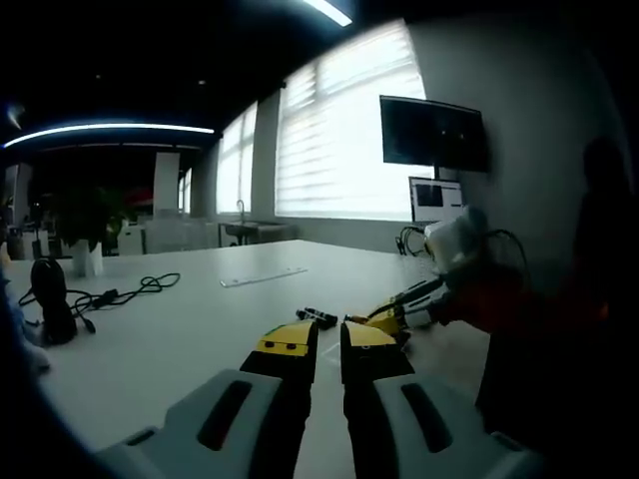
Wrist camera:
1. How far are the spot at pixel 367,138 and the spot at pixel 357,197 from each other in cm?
54 centimetres
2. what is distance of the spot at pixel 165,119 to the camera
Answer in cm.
304 centimetres
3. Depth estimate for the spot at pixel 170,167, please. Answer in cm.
388 centimetres
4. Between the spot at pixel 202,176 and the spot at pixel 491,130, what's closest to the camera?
the spot at pixel 491,130
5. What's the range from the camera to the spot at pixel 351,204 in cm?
188 centimetres
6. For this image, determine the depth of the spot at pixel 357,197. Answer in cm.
183 centimetres
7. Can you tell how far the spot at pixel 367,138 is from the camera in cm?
169 centimetres
